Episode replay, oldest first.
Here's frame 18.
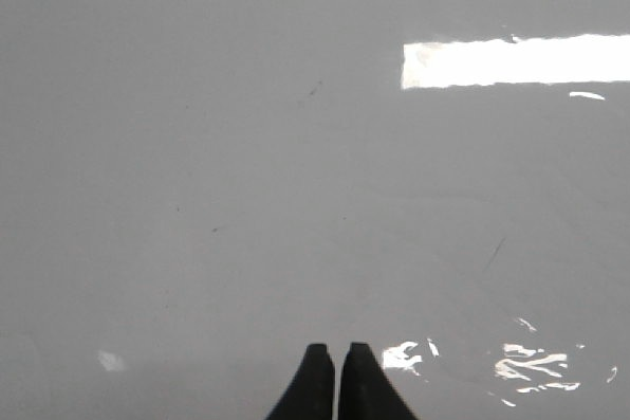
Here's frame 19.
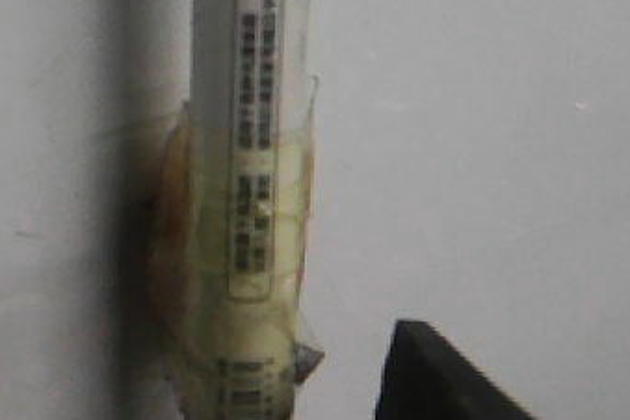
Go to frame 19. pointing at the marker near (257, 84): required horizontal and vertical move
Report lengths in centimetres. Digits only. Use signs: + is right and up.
[+0.8, +4.0]
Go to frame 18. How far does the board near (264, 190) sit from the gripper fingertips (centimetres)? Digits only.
10.9
